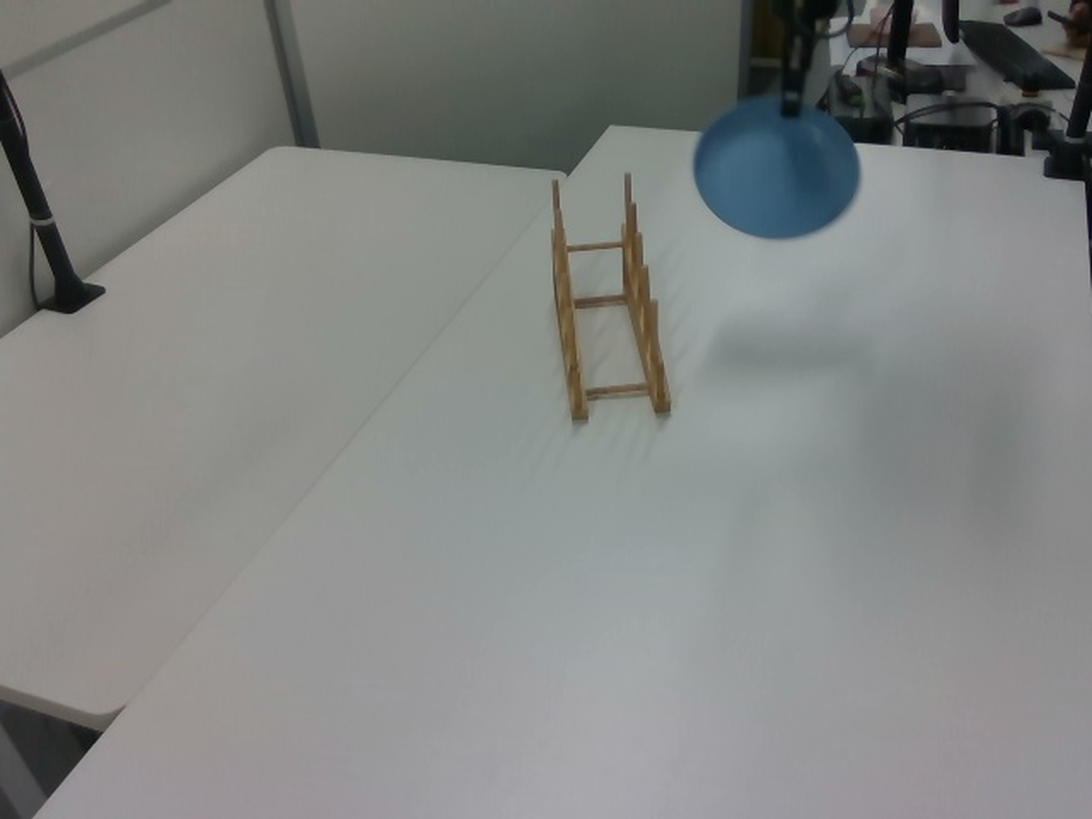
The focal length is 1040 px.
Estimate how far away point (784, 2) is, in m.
1.15
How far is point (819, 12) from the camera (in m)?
1.15
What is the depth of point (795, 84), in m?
1.22
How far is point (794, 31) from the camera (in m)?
1.17
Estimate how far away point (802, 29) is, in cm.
116.4
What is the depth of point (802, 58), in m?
1.20
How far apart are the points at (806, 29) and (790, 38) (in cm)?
1.9
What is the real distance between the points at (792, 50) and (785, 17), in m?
0.04
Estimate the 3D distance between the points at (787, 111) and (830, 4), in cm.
14.4
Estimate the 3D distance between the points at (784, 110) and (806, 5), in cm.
14.7
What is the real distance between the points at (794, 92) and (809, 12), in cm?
11.1
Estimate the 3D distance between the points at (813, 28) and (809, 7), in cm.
6.3
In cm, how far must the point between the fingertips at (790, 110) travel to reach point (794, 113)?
1.1
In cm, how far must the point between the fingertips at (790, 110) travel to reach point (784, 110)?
1.3
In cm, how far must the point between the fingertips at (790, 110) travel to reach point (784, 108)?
1.4
